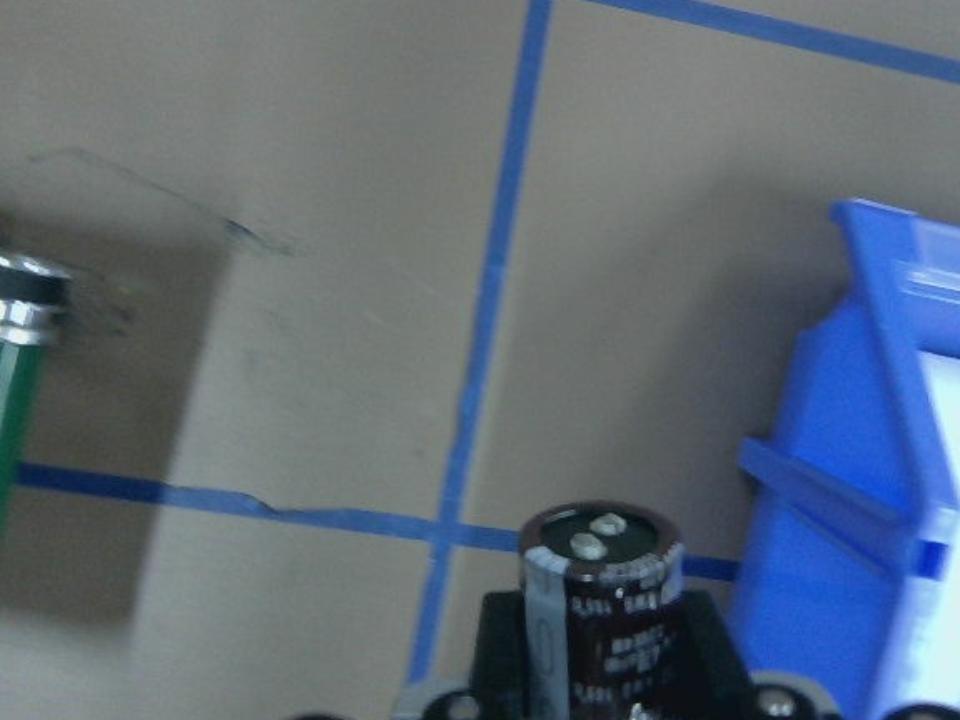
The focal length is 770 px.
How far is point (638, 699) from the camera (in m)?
0.135
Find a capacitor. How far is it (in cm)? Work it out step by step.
Position in the image: (603, 562)
Edges: (526, 627), (680, 627)
Size in the image = 680 − 526 = 154 px
Physical size ≈ 2.8 cm
Distance = focal length × physical size ÷ size in the image = 770 × 2.8 ÷ 154 = 14.0 cm
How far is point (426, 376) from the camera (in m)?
0.329
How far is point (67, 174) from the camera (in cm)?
30.6
